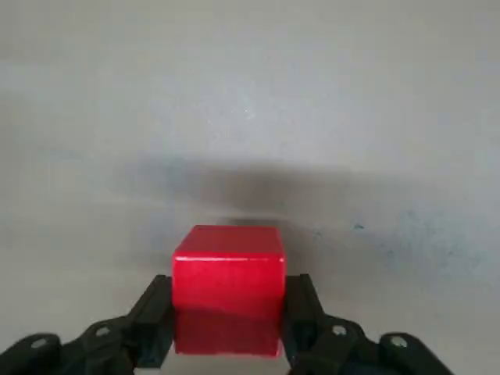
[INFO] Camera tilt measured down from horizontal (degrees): 83°
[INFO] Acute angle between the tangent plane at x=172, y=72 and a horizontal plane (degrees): 0°
